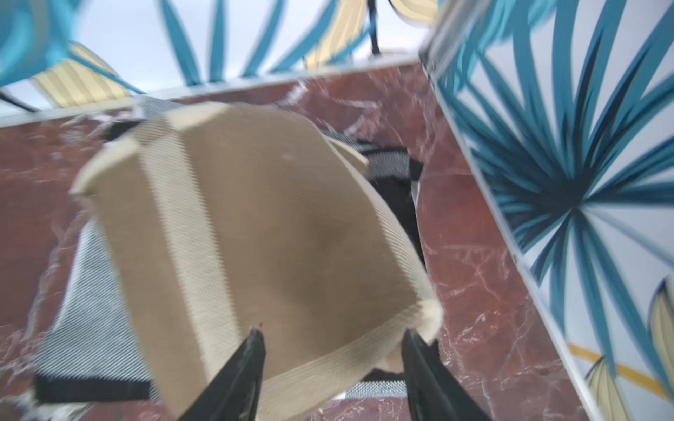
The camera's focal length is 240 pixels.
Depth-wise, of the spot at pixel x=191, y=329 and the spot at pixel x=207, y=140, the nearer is the spot at pixel x=191, y=329.
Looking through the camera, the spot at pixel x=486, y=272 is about 271 millimeters away.
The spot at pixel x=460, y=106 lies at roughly 379 millimeters from the camera.
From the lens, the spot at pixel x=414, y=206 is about 254 millimeters away.
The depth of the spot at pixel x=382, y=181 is 258 millimeters.
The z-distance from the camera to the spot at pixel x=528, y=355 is 251 millimeters.
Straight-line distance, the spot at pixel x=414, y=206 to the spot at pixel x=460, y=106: 227 millimeters.
